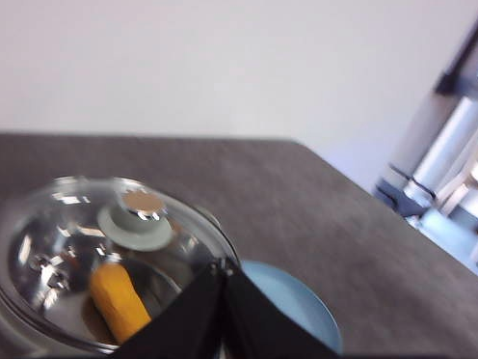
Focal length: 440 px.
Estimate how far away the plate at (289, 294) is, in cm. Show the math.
Actual size ≈ 16.7 cm
Opposite edges: (245, 260), (339, 335)
Size in the image = √((339 - 245)² + (335 - 260)²) = 120 px
Distance = focal length × actual size / size in the image = 440 × 16.7 / 120 = 61.2 cm
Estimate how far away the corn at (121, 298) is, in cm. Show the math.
Actual size ≈ 3.8 cm
Opposite edges: (99, 310), (135, 292)
Size in the image = √((135 - 99)² + (310 - 292)²) = 40 px
Distance = focal length × actual size / size in the image = 440 × 3.8 / 40 = 41.8 cm
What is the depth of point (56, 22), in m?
0.750
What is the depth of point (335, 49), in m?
1.173
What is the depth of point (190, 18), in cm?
88.6
